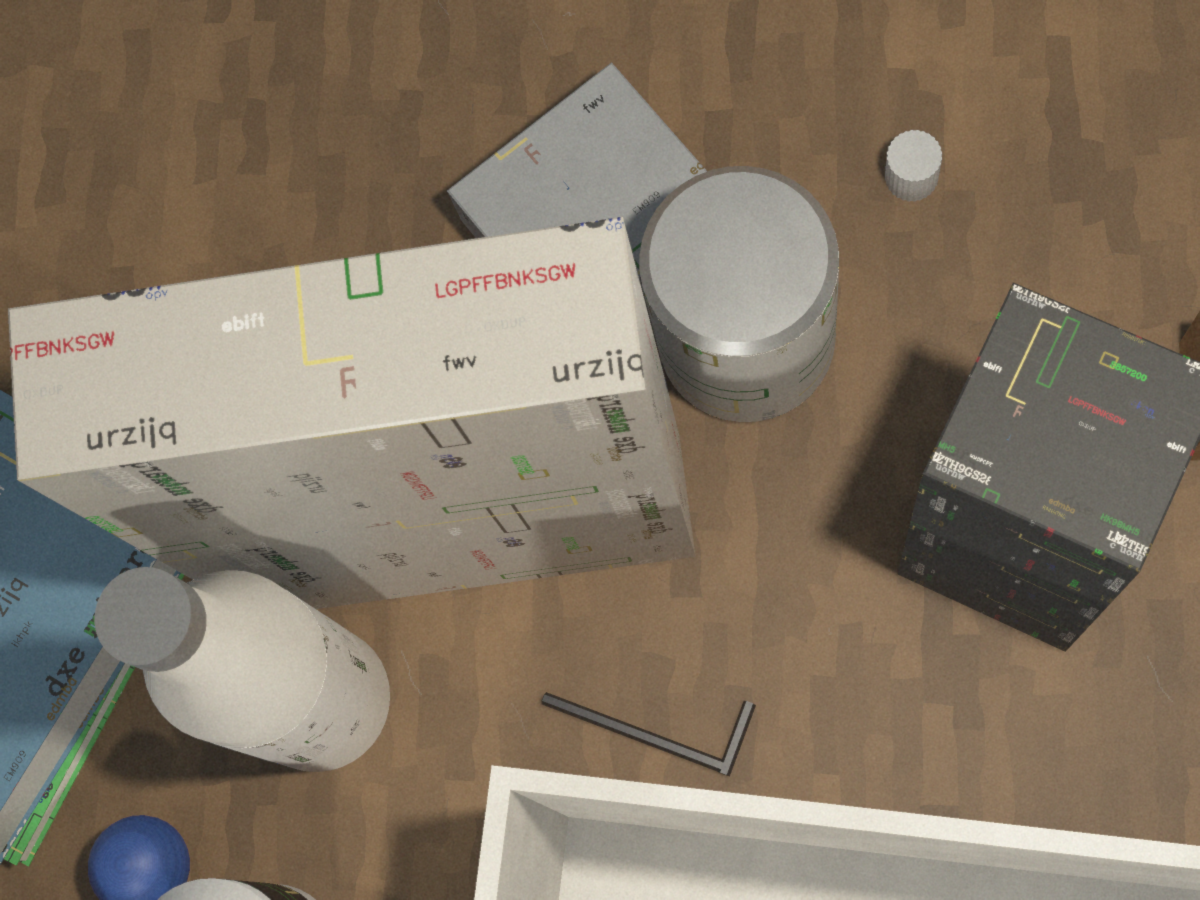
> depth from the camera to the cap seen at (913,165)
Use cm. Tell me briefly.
Looks like 84.7 centimeters.
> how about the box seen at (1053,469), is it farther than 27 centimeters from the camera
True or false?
true
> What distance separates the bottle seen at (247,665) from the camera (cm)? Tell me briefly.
Roughly 67.7 centimeters from the viewpoint.
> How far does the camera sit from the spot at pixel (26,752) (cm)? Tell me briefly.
Estimated at 80.4 centimeters.
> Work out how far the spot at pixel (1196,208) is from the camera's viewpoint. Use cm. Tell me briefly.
It's roughly 85.6 centimeters from the lens.
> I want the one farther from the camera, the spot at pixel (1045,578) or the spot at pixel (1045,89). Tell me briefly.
That's the spot at pixel (1045,89).
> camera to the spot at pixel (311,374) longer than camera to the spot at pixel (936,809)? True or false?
false
